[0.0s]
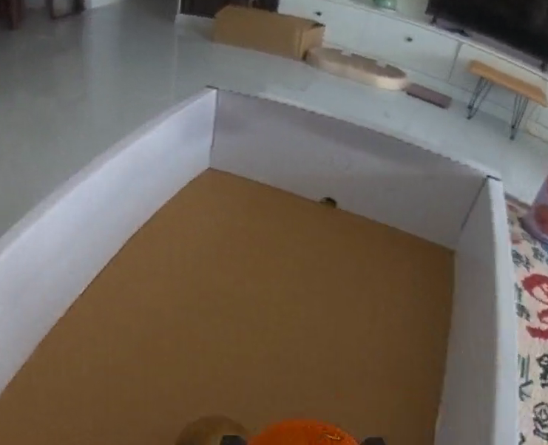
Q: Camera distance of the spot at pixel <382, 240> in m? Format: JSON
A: {"result_m": 0.45}
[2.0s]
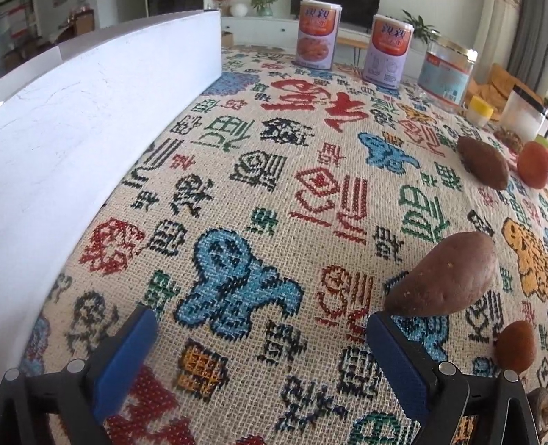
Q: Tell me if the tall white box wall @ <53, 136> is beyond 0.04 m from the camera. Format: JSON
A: {"result": true}
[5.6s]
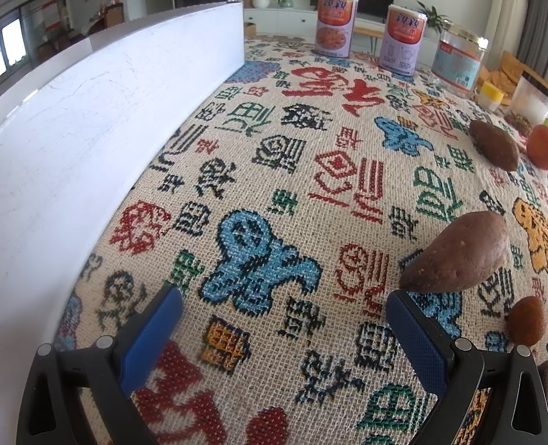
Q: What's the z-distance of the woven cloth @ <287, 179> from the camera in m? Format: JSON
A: {"result_m": 0.16}
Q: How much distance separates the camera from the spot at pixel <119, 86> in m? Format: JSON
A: {"result_m": 0.11}
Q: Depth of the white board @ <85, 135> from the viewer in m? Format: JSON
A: {"result_m": 0.10}
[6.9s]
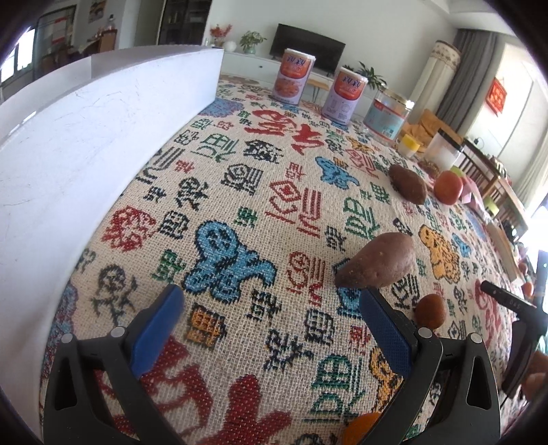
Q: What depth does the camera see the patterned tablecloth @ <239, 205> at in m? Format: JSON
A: {"result_m": 0.17}
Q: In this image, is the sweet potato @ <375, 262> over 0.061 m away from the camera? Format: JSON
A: {"result": true}
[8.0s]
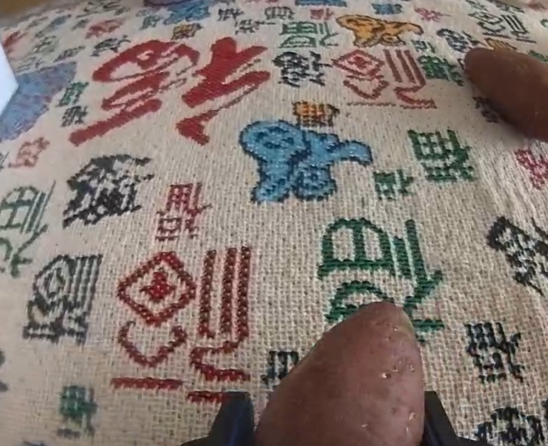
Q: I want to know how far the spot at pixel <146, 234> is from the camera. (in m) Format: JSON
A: {"result_m": 0.18}
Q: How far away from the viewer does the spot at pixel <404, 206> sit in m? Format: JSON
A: {"result_m": 0.18}
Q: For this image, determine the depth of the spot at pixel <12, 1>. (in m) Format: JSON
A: {"result_m": 2.10}
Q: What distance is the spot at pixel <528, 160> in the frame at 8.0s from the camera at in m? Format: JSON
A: {"result_m": 0.19}
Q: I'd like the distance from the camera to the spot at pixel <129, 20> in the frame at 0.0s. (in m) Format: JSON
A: {"result_m": 3.29}
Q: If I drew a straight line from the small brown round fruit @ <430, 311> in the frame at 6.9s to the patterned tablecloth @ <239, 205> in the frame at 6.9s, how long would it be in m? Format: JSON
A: {"result_m": 0.18}
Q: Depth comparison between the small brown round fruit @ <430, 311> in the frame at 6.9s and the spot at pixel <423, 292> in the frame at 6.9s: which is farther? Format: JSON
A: {"result": "spot at pixel <423, 292> in the frame at 6.9s"}
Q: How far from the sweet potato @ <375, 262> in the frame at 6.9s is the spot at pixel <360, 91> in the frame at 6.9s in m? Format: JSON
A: {"result_m": 0.37}
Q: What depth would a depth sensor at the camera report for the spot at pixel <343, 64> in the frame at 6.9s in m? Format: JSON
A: {"result_m": 1.96}
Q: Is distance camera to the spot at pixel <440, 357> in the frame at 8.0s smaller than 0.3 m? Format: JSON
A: {"result": true}
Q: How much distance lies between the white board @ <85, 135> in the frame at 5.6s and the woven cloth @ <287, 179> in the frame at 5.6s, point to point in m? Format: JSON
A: {"result_m": 0.13}
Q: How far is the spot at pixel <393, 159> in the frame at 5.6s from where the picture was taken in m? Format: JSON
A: {"result_m": 0.18}
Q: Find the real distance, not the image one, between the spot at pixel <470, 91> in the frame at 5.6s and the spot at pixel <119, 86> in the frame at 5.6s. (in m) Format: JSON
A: {"result_m": 0.50}
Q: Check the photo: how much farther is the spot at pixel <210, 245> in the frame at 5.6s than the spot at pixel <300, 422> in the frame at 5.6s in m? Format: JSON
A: {"result_m": 0.05}
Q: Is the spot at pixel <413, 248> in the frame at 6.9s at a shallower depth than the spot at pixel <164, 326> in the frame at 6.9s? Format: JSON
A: {"result": false}
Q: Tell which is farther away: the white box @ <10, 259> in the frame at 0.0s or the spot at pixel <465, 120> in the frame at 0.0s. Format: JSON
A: {"result": "spot at pixel <465, 120> in the frame at 0.0s"}
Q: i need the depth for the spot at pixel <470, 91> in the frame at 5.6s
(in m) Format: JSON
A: {"result_m": 0.29}
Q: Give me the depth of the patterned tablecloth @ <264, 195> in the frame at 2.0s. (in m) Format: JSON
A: {"result_m": 0.17}
